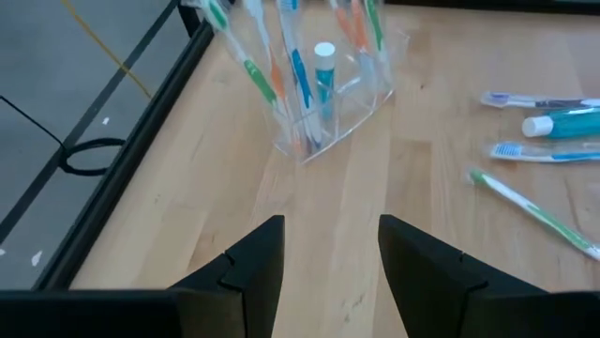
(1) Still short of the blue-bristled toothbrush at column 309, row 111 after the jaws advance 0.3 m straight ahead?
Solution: No.
